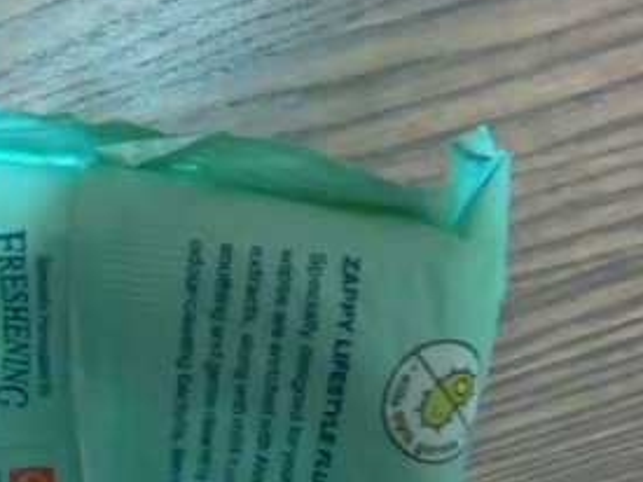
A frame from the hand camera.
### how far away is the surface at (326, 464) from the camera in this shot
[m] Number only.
0.076

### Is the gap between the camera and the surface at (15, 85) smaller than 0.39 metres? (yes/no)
yes

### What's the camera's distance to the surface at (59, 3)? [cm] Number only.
17.4

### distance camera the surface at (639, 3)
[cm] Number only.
19.9

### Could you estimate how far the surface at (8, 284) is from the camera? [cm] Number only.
6.9

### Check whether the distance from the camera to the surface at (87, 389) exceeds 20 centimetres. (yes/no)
no

